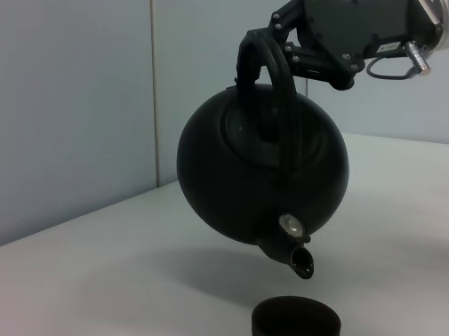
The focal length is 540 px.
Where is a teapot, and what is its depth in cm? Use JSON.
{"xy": [257, 176], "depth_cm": 34.5}
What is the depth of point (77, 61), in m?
0.552
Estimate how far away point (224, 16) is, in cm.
72.7
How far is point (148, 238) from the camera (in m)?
0.511
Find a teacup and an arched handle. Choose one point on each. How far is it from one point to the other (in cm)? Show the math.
Teacup: pixel (295, 319), depth ~ 33.8 cm
Arched handle: pixel (282, 91), depth ~ 33.1 cm
Gap across the image ~ 14.2 cm
Depth gap = 33.8 - 33.1 = 0.7 cm
Total distance = sqrt(gap across the image**2 + depth gap**2) = sqrt(14.2**2 + 0.7**2) = 14.2 cm
